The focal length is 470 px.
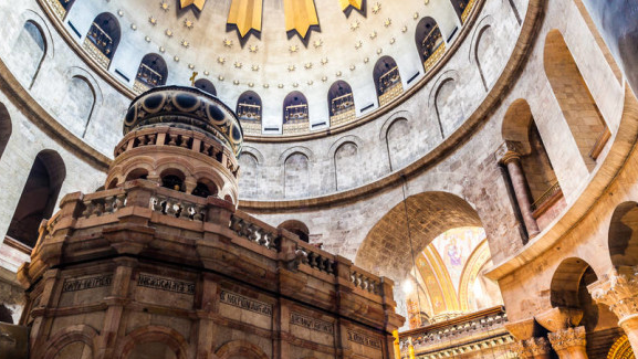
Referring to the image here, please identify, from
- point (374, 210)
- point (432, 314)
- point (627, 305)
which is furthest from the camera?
point (432, 314)

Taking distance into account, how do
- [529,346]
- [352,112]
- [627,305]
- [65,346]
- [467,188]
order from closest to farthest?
[65,346] < [627,305] < [529,346] < [467,188] < [352,112]

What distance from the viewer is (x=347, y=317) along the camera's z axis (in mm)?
10131

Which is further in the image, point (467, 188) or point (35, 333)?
point (467, 188)

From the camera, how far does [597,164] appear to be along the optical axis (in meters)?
10.7

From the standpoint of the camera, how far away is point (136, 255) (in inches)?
305

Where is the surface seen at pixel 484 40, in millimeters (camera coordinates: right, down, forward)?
(6369, -5365, 18339)

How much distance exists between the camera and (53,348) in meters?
7.19

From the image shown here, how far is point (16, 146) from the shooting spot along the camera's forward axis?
619 inches

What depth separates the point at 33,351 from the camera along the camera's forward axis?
7183mm

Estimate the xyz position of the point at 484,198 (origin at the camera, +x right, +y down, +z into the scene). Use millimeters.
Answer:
(5733, 647, 16577)

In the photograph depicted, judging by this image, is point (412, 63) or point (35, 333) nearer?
point (35, 333)

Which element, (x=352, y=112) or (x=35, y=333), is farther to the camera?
(x=352, y=112)

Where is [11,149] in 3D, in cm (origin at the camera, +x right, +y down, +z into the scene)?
(-1033, -100, 1555)

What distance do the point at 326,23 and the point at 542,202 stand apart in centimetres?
1669

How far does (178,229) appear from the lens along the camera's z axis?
8023mm

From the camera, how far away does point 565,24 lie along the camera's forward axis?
12.0 metres

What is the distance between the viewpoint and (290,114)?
25999mm

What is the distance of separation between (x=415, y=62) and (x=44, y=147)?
1640 cm

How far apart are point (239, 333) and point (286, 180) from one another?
51.6 feet

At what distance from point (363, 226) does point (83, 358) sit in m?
14.7

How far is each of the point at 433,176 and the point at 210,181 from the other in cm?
1014
